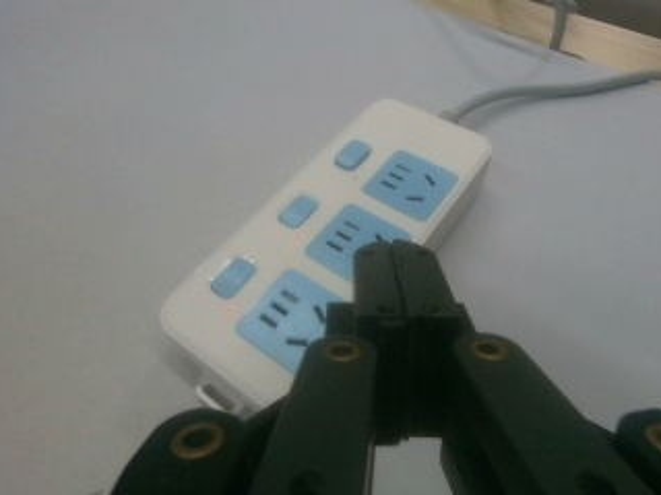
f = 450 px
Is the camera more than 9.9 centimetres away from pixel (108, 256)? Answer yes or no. Yes
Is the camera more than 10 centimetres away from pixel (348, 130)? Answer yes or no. Yes
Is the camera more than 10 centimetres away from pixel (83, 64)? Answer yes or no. Yes
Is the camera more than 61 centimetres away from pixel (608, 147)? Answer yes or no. No
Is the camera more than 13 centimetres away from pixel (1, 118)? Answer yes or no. Yes
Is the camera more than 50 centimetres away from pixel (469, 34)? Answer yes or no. No
